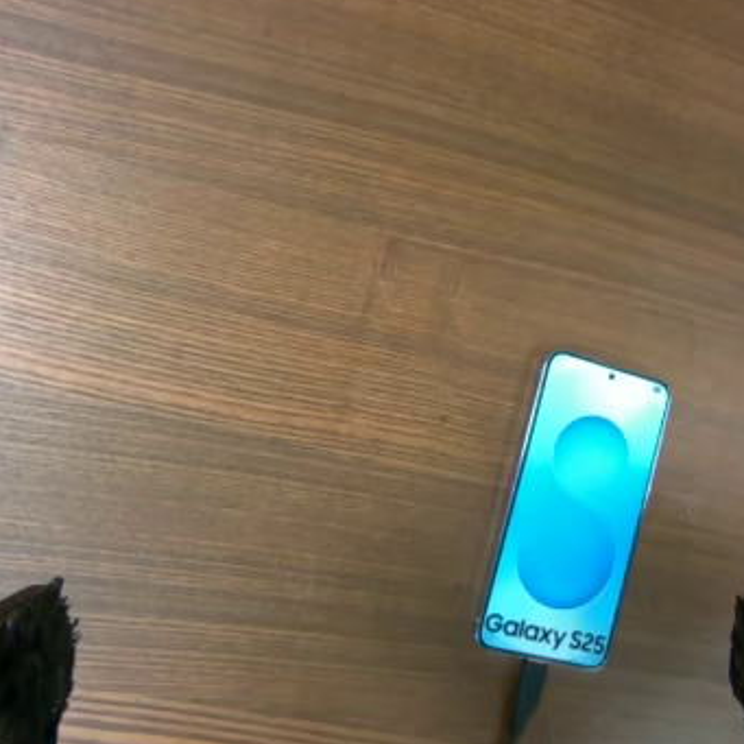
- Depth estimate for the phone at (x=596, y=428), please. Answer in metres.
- 0.347 m
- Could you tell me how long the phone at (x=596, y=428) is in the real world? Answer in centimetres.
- 14.6 cm
